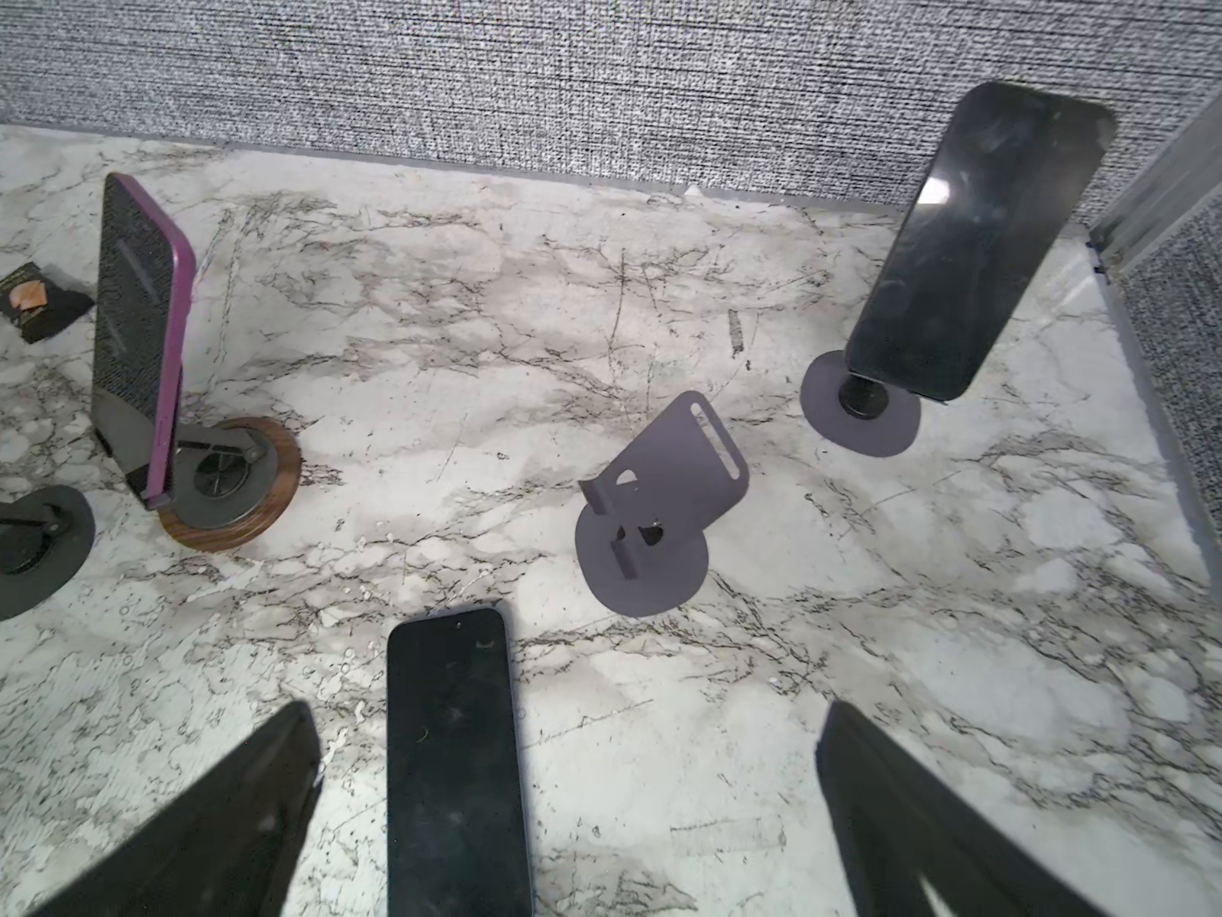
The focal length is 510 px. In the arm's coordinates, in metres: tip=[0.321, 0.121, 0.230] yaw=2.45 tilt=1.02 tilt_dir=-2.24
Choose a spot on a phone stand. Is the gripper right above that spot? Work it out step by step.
Phone stand: at (666, 488)
Going straight down, the gripper lands at: (585, 769)
Offset right in the image ~ 0.043 m
Offset up in the image ~ 0.116 m
Image right, in the arm's axes = (cos(yaw), sin(yaw)) = (cos(2.45), sin(2.45)) = (-0.770, 0.638)
Image up, in the arm's axes = (-sin(yaw), cos(yaw)) = (-0.638, -0.770)
Move = offset right * image right + offset up * image up = 0.043 * (-0.770, 0.638) + 0.116 * (-0.638, -0.770) = (-0.107, -0.062) m
Goal = tip + move = (0.321, 0.121) + (-0.107, -0.062) = (0.214, 0.059) m
Length of the move = sqrt((-0.107)**2 + (-0.062)**2) = 0.124 m
Lined up (within 0.02 m)? 0.124 >= 0.02, so no
